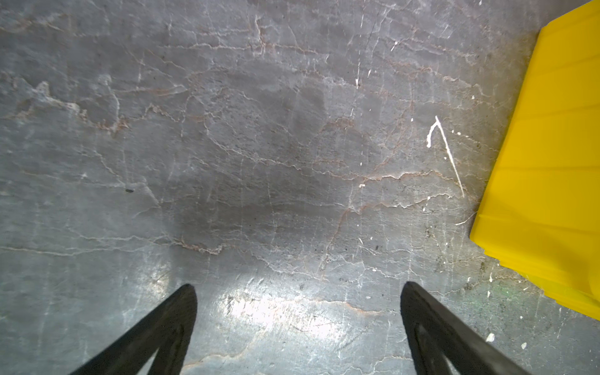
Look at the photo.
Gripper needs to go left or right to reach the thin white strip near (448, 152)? Going by the photo, right.
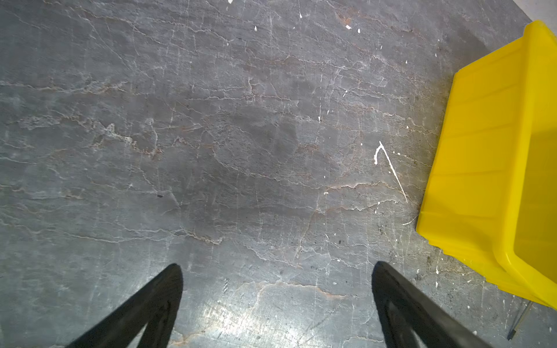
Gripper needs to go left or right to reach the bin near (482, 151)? Going by the photo, right.
